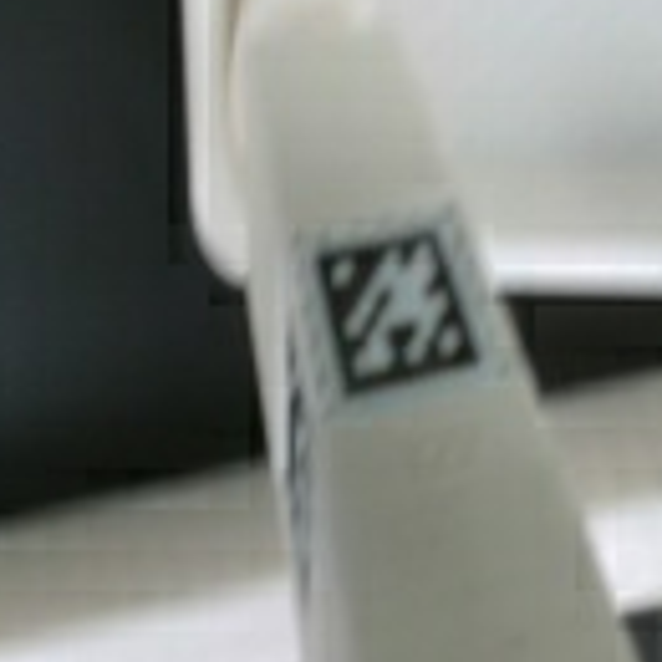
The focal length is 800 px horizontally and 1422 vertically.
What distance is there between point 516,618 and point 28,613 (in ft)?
0.563

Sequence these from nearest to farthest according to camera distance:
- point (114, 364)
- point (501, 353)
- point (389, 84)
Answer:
point (501, 353) < point (389, 84) < point (114, 364)

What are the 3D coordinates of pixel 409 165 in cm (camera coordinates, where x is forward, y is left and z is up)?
(13.0, -1.3, 1.5)

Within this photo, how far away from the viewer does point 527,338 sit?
22.7cm

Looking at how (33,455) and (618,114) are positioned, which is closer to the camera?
(618,114)

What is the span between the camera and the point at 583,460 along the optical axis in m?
0.216

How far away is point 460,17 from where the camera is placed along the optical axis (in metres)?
0.198

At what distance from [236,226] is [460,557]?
10.0 centimetres

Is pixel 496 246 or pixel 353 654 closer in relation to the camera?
pixel 353 654

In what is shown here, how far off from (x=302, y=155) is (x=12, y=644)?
130 mm

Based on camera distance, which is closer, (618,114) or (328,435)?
(328,435)

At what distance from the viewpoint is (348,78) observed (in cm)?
14.9

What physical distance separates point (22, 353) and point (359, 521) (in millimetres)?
159

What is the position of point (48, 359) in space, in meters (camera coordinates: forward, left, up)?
(0.227, 0.077, -0.004)

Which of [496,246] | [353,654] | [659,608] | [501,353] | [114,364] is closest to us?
[353,654]

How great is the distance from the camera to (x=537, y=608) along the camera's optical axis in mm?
86

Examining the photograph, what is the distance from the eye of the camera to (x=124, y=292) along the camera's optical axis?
22.1cm

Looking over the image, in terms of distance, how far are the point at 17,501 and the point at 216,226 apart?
99 mm

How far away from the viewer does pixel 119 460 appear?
237 millimetres

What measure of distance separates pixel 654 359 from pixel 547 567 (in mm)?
157

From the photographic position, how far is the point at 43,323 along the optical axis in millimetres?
224

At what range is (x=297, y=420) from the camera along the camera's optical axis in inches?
4.44

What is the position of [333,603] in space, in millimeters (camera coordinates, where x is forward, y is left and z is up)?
(94, 0, -18)
